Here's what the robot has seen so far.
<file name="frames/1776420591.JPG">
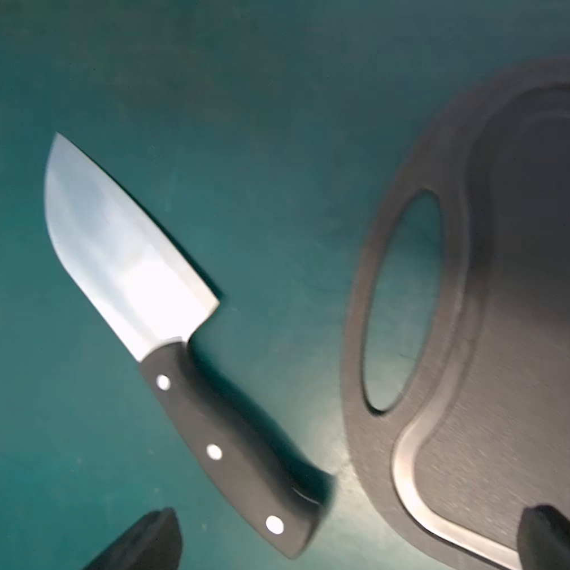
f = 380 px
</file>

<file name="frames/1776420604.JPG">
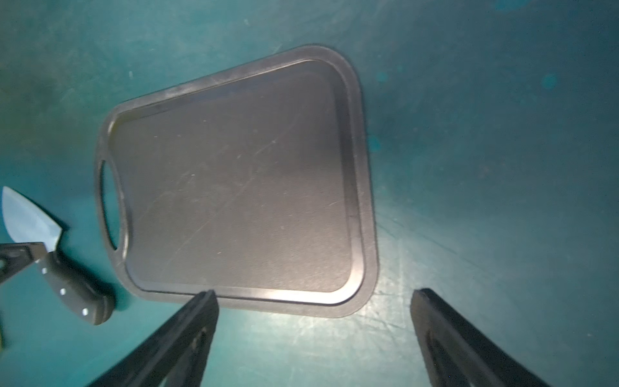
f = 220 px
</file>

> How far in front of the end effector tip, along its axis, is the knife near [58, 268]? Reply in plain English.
The approach-axis offset between the TCP and the knife near [58, 268] is 140 millimeters.
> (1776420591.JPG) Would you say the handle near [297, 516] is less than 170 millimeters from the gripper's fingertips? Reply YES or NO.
YES
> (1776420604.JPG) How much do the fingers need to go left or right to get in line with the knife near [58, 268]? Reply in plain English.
The left/right gap between the gripper fingers and the knife near [58, 268] measures 322 millimeters left.
